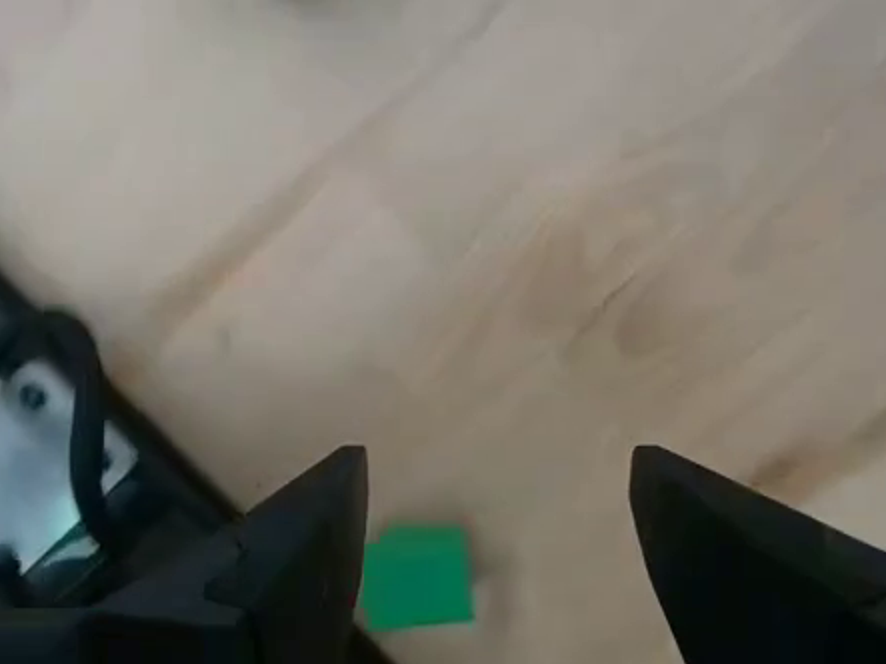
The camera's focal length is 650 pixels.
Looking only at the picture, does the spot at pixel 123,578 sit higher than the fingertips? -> No.
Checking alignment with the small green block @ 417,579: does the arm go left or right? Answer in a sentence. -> To grasp the small green block @ 417,579, the jaws have to slide left.
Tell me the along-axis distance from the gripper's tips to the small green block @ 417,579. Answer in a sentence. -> Counting only the direction the gripper points, the small green block @ 417,579 is ahead of the jaw tips by 8.9 centimetres.
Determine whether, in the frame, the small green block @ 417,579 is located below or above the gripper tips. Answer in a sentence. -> The small green block @ 417,579 appears below the gripper tips in the frame.
